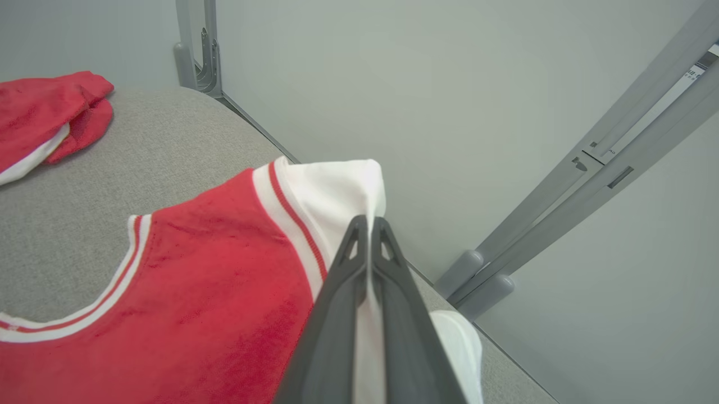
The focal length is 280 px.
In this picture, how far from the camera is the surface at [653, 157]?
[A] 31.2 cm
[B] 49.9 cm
[A]
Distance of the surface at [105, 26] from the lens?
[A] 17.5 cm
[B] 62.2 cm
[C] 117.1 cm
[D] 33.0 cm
[B]
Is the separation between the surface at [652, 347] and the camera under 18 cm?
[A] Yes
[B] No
[B]
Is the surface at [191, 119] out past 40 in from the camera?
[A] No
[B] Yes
[A]
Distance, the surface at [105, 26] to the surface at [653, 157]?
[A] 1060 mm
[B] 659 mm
[A]
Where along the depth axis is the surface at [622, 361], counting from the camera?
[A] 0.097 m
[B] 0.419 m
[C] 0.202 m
[B]
